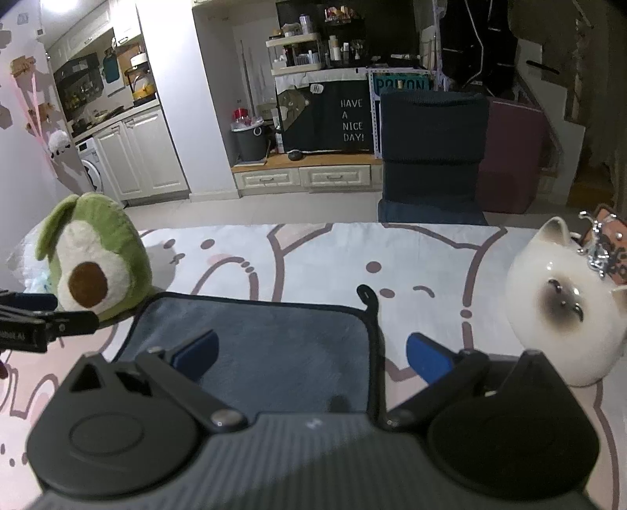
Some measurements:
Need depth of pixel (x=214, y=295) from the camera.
It's about 36.5 centimetres away.
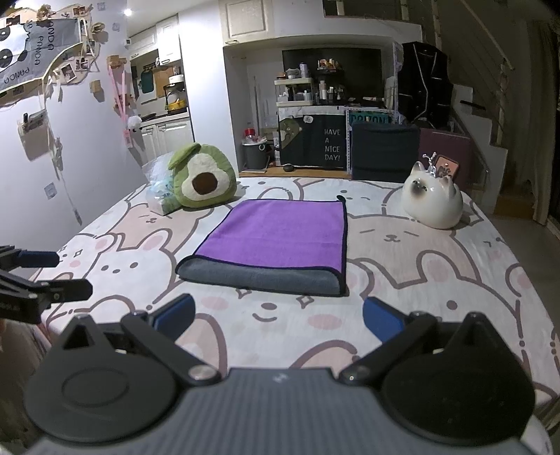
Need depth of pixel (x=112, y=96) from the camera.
It's about 97.2 centimetres away.
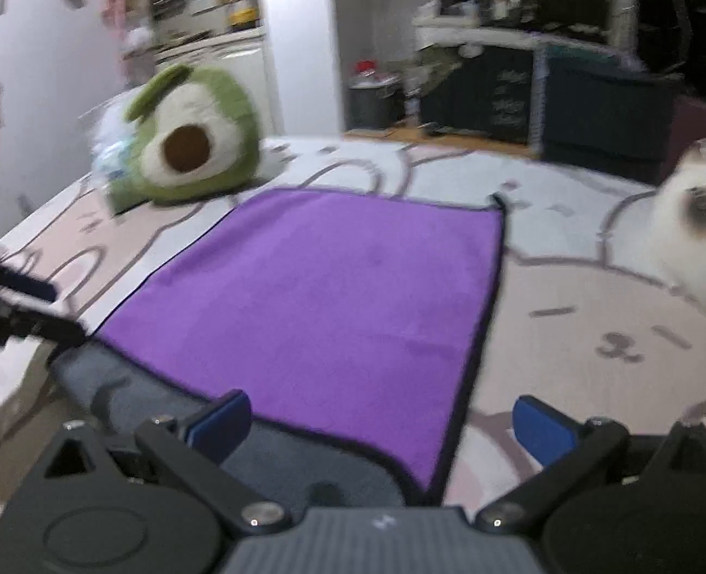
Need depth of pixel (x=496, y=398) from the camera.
It's about 22.5 centimetres away.
